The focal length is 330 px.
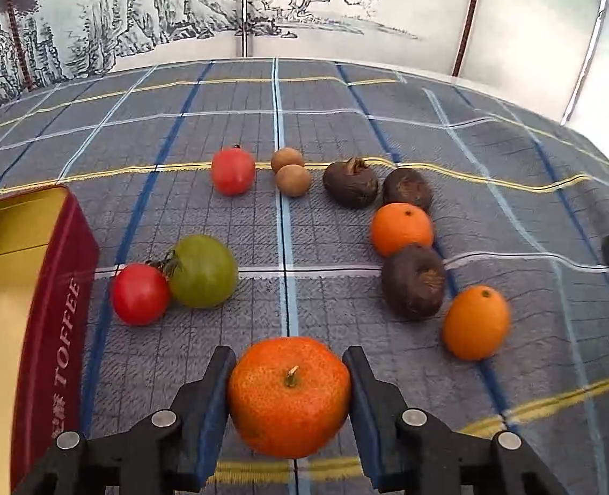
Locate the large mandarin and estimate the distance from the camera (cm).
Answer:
(290, 398), 8.5 cm

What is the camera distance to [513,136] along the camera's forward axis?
324 mm

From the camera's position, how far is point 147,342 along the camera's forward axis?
0.488 ft

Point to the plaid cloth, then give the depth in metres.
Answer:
(400,132), 0.325 metres

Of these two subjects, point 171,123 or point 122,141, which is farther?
point 171,123

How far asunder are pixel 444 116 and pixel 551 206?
17.2 centimetres

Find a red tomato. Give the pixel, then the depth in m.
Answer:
[140,294], 0.141 m

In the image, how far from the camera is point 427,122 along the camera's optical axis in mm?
356

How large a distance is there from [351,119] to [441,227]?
0.17 meters

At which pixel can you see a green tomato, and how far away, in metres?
(202, 271), 0.148 metres

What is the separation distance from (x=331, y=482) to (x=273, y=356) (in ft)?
0.23

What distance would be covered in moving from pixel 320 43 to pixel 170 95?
1.288ft

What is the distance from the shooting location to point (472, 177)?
0.926ft

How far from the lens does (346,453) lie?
0.12 m

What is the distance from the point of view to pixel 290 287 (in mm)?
181

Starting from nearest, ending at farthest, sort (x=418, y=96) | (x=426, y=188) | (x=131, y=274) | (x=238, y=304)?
(x=131, y=274)
(x=238, y=304)
(x=426, y=188)
(x=418, y=96)

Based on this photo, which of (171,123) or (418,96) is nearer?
(171,123)

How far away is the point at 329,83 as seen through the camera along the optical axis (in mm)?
411

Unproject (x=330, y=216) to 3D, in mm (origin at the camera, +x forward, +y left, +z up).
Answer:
(223, -17, 21)

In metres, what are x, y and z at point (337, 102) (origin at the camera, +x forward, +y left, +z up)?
(0.364, -0.040, 0.172)

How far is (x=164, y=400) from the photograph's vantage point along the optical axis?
130 mm
